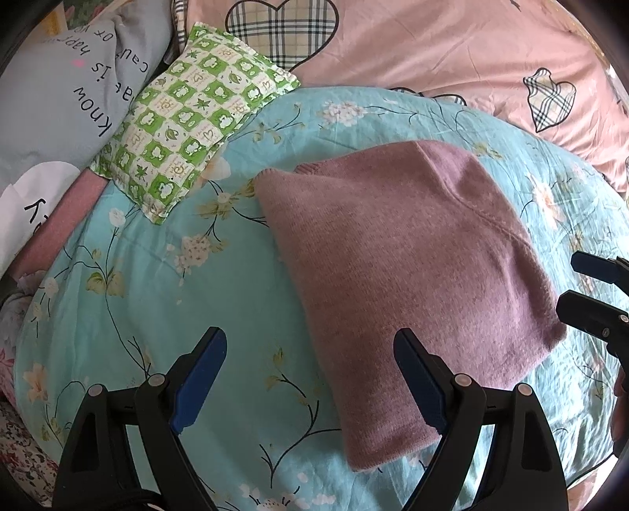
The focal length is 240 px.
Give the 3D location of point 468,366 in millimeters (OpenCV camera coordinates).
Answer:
(113, 72, 137)

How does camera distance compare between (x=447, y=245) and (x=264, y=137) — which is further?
(x=264, y=137)

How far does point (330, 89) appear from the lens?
35.8cm

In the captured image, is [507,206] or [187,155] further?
[187,155]

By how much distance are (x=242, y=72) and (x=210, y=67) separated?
57 millimetres

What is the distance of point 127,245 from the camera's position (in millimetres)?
266

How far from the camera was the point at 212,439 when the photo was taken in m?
0.152

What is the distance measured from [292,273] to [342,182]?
112mm

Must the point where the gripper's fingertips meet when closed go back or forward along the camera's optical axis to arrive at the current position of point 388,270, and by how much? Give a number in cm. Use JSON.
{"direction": "forward", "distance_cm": 2.9}

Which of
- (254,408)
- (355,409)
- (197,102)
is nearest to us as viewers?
(355,409)

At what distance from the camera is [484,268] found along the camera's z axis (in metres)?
0.157

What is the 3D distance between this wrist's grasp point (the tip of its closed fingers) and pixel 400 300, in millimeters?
62

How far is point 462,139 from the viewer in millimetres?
296

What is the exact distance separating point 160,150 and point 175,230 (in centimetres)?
13.5

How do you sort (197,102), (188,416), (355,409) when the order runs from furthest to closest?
(197,102) > (355,409) > (188,416)

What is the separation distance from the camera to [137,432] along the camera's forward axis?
0.489ft

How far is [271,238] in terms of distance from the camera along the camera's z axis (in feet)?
0.835

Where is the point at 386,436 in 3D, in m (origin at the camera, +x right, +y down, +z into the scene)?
(0.052, 0.115, 0.129)

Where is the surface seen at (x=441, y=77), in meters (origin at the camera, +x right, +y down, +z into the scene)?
(0.243, -0.350, 0.299)

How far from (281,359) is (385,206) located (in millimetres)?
156

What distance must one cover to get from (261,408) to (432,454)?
15.0 cm

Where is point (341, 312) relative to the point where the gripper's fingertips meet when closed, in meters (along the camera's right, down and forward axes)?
(0.021, -0.004, 0.028)

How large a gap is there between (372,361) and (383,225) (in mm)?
102

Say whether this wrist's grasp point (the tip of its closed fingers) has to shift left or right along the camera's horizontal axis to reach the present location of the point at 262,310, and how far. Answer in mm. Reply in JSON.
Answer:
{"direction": "left", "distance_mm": 43}

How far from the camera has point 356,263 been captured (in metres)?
0.164

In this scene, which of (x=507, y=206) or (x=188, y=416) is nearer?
(x=188, y=416)

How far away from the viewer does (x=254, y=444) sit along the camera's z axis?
0.495 feet
